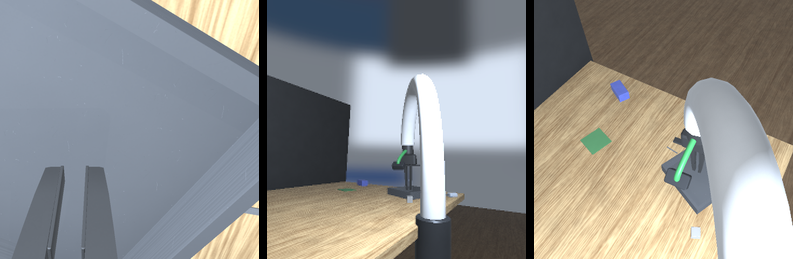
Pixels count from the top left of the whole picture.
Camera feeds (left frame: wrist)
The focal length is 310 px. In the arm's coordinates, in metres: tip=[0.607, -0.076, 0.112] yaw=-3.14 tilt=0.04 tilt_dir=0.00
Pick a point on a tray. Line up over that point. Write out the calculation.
Tray: pixel (74, 108)
Going straight down, the gripper lands at: (79, 144)
Gap right in the picture ≈ -0.002 m
Gap up in the picture ≈ 0.019 m
Picture right, in the arm's axes = (cos(yaw), sin(yaw)) = (cos(-3.14), sin(-3.14)) = (-1.000, -0.002)
Picture up, in the arm's axes = (-sin(yaw), cos(yaw)) = (0.002, -1.000)
Move = gap right × picture right + gap up × picture up = -0.002 × (-1.000, -0.002) + 0.019 × (0.002, -1.000) = (0.002, -0.019) m
Goal = tip + move = (0.607, -0.076) + (0.002, -0.019) = (0.609, -0.095) m
Distance to move = √(0.002² + (-0.019)²) = 0.019 m
Lined up before moving (within 0.02 m)? 0.019 < 0.02, so yes
